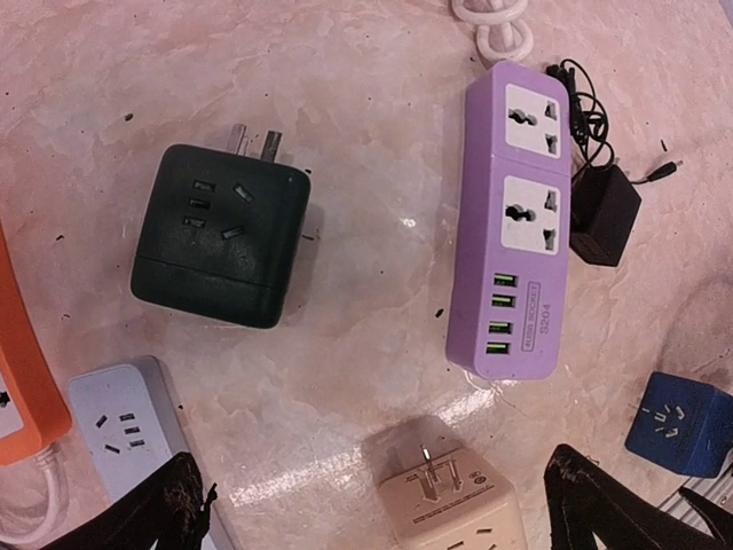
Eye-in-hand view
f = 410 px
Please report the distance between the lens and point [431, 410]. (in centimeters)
20.3 cm
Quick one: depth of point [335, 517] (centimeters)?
19.3 cm
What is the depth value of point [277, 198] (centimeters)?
13.3 cm
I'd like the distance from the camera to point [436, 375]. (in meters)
0.203 m
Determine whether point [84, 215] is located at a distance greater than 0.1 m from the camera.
yes
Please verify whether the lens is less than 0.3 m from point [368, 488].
yes
